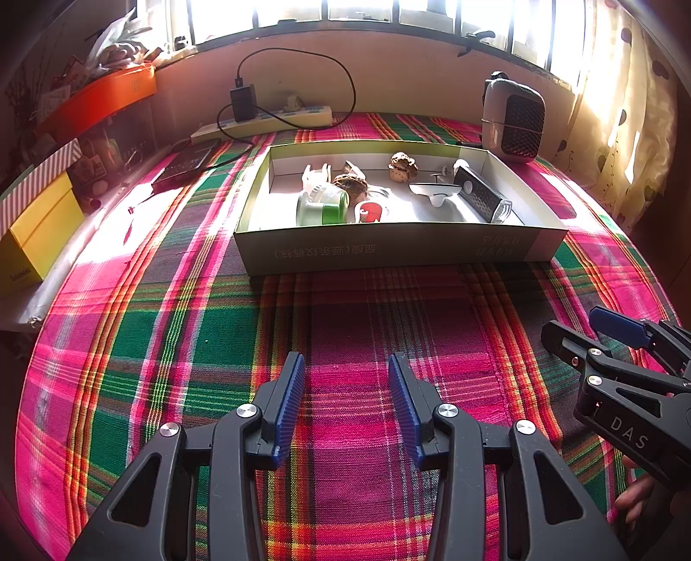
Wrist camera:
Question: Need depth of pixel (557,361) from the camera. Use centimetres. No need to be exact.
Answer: 12 centimetres

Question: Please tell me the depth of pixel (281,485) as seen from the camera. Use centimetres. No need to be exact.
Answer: 9 centimetres

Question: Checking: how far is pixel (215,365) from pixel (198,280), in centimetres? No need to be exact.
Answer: 7 centimetres

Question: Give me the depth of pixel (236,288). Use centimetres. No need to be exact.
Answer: 16 centimetres

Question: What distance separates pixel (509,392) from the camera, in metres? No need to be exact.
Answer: 0.12 metres

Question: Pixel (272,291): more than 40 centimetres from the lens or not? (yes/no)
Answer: No

